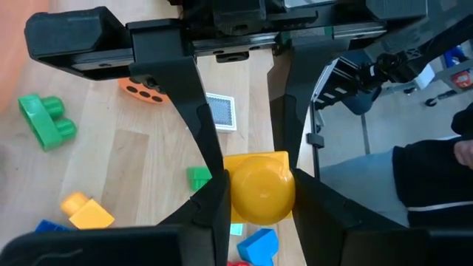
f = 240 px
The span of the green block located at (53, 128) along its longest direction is 6.7 cm.
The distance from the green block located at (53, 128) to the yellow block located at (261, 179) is 30.2 cm.
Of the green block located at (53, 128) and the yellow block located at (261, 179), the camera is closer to the yellow block.
